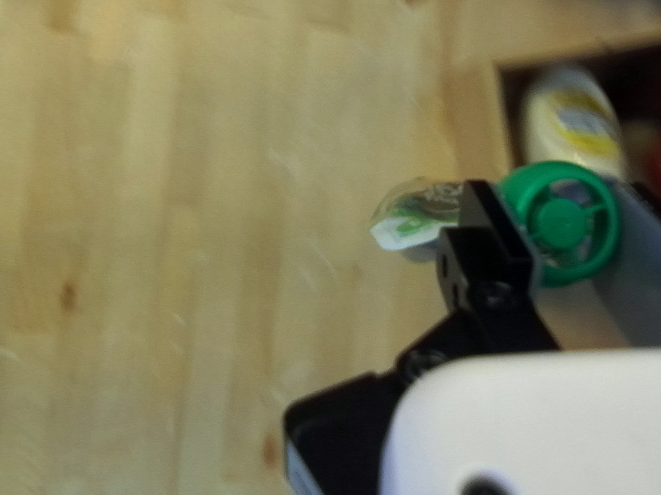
the spot at pixel (121, 248) distance to camera = 39.3 cm.
the spot at pixel (56, 209) distance from viewpoint = 38.3 cm.
viewer distance to the spot at pixel (133, 385) = 39.8 cm.
the spot at pixel (299, 266) depth (from camera) = 42.0 cm.
viewer distance to the spot at pixel (327, 249) = 42.3 cm.
